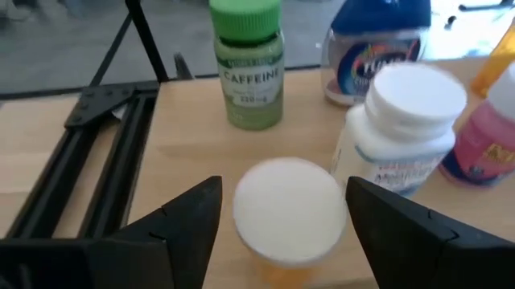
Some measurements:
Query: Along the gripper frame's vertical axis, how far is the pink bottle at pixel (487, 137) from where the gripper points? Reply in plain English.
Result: Moving 11 mm up aligns it.
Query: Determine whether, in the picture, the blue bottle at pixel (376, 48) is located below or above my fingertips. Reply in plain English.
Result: In the picture, the blue bottle at pixel (376, 48) is above the fingertips.
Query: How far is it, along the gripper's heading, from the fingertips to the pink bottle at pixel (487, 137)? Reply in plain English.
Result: 41 mm forward.
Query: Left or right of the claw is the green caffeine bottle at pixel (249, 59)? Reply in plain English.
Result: Left, no doubt.
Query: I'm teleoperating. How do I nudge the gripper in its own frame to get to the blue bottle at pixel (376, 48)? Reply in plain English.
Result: Move 71 mm right, 58 mm up and 96 mm forward.
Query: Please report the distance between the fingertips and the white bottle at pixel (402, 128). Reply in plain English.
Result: Approximately 59 mm.
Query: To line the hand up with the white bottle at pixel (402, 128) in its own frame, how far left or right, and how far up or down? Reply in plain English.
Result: Move 52 mm right and 25 mm up.
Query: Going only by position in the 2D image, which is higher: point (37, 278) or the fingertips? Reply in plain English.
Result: In the 2D image, the fingertips appear higher than point (37, 278).
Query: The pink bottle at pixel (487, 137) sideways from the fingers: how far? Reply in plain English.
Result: Just about 117 mm right.
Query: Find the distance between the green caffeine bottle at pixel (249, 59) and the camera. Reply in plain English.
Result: I'd say 159 mm.
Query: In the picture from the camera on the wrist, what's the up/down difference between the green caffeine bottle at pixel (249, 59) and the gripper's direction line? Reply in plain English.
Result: Nudge it 51 mm up.
